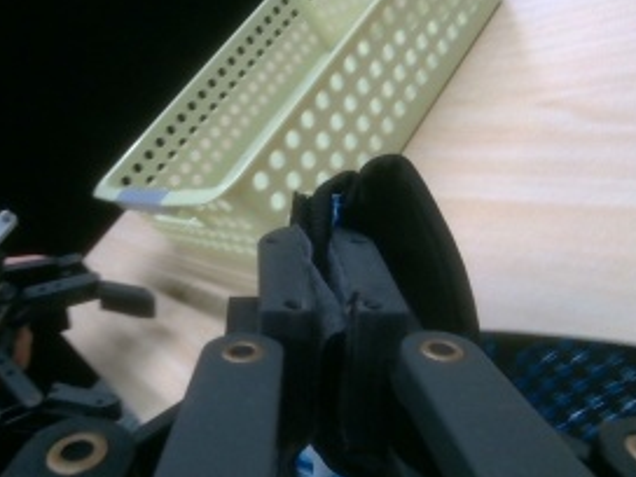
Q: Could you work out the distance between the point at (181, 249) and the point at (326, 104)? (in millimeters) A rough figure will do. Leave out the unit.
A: 203
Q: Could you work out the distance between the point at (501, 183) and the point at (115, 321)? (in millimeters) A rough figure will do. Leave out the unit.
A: 307
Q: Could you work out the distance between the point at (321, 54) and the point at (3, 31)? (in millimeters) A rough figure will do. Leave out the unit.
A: 496
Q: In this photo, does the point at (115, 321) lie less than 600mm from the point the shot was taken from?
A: Yes.
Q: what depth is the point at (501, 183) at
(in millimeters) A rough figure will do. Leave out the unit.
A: 267
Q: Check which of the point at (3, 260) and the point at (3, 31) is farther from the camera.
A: point at (3, 31)
